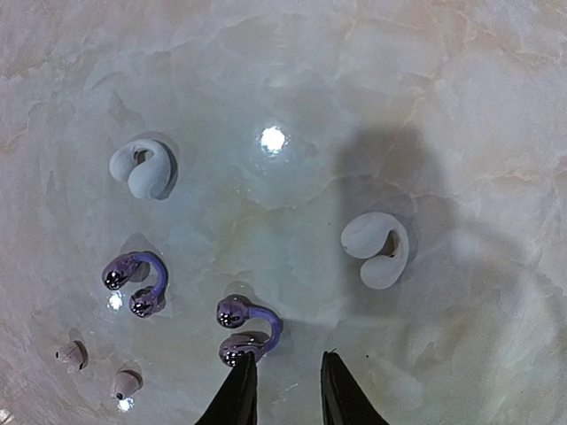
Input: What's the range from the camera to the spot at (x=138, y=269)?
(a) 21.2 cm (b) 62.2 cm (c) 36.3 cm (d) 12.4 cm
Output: (d) 12.4 cm
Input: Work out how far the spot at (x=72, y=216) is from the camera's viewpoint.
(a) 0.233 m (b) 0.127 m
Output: (b) 0.127 m
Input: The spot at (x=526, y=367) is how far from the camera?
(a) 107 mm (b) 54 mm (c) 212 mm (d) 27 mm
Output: (a) 107 mm
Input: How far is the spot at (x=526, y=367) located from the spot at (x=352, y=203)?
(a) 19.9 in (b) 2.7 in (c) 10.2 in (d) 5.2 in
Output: (d) 5.2 in
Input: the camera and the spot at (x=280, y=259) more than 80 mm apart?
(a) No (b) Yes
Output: (b) Yes
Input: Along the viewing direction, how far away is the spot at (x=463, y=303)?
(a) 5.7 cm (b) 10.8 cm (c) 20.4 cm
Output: (b) 10.8 cm
